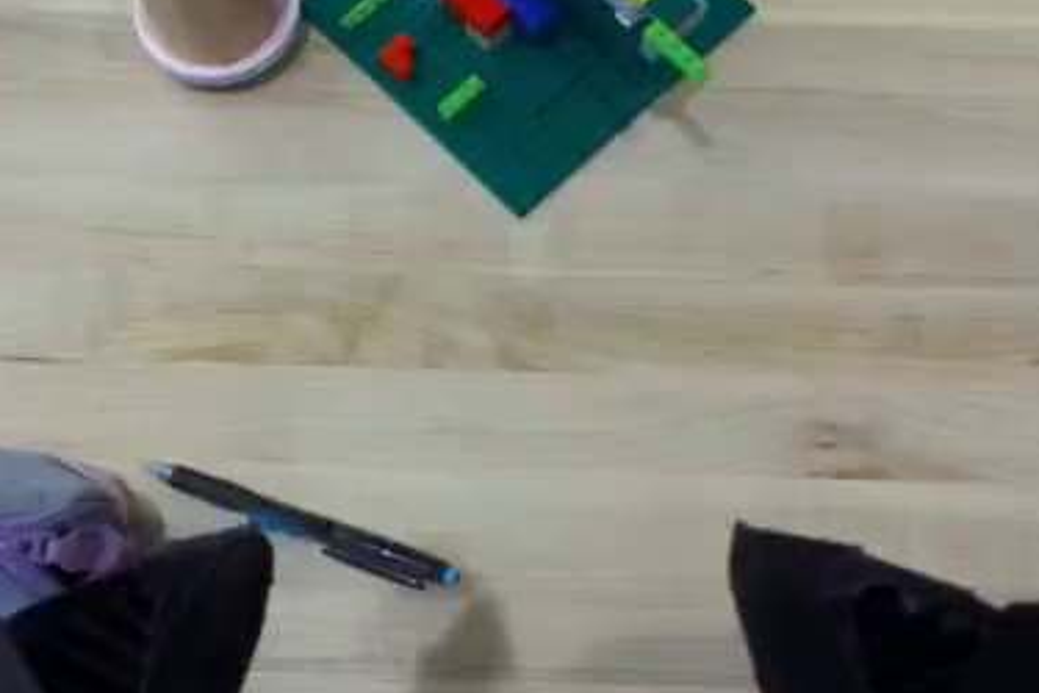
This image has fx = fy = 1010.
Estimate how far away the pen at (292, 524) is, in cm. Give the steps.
True span ~ 14.2 cm
Edges: (153, 475), (456, 583)
Apparent span = sqrt((456 - 153)**2 + (583 - 475)**2) = 322 px
Distance from the camera = focal length * true span / apparent span = 1010 * 14.2 / 322 = 44.5 cm
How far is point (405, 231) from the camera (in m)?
0.474
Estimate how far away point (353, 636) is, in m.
0.432
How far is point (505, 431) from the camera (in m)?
0.451
